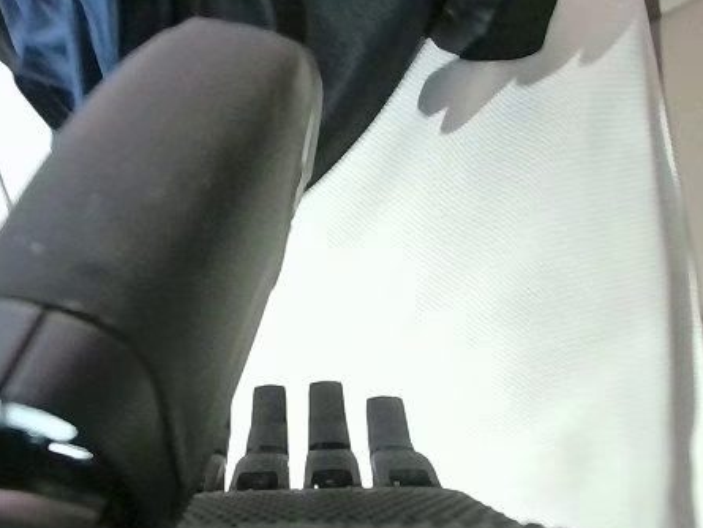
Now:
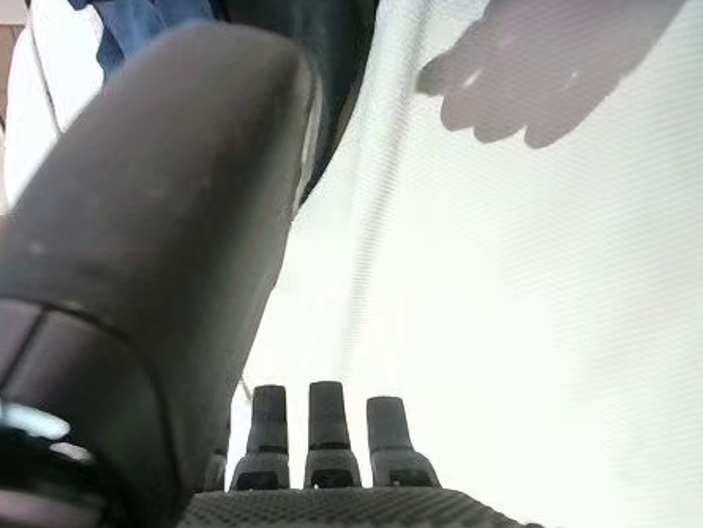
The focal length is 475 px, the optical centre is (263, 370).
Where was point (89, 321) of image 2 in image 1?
on the gripper
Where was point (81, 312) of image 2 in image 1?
on the gripper
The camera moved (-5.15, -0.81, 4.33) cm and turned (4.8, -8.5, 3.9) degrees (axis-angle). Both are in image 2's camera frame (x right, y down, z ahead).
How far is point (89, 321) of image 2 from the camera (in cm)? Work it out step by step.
Match in image 1: it moves with the camera, so can't triangulate
Depth by eye ~ 5.0 cm
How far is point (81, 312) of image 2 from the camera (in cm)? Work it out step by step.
Match in image 1: it moves with the camera, so can't triangulate
Depth by eye ~ 5.0 cm
